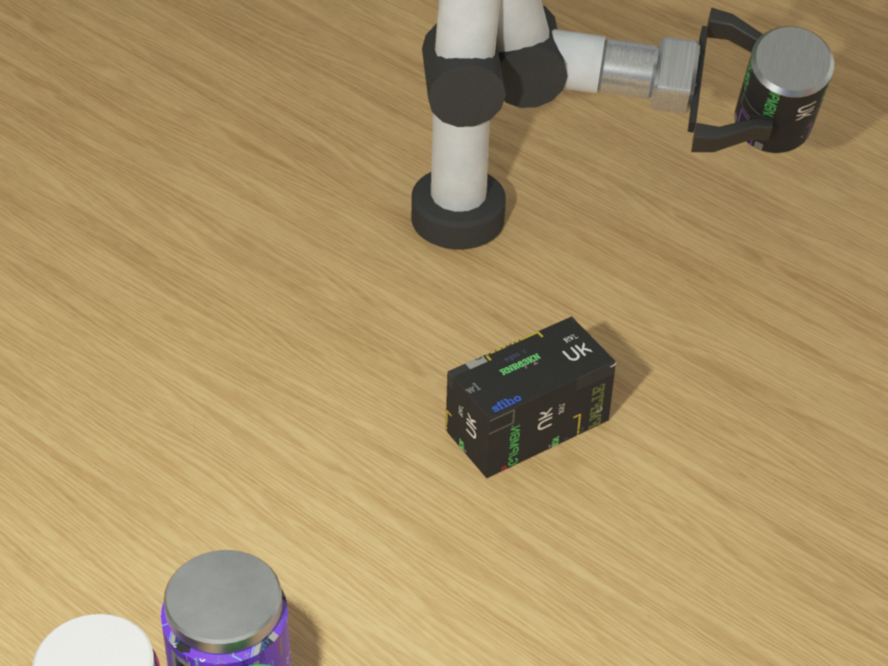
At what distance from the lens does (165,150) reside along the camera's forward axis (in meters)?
1.834

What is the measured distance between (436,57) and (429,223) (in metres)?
0.174

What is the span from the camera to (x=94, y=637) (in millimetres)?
1238

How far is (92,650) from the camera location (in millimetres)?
1230

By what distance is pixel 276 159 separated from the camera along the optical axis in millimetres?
1828

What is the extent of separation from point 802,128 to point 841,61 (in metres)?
0.315

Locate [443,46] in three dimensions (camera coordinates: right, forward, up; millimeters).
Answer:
(0, 1605, 249)

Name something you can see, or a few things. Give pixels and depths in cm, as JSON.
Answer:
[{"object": "can", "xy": [786, 85], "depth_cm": 162.5}, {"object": "jar", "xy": [225, 613], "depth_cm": 126.6}]

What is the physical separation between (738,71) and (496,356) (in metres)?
0.575

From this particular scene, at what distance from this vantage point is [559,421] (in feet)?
5.060

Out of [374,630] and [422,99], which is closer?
[374,630]

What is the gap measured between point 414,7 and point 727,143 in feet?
1.613

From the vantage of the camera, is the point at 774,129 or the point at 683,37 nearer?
the point at 774,129

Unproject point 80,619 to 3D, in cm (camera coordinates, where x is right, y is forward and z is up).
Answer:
(-24.6, 124.8, -19.4)

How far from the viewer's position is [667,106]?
1687 millimetres

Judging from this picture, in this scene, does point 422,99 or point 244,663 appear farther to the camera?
point 422,99

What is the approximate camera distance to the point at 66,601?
4.713 feet

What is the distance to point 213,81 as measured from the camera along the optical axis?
191.6 cm
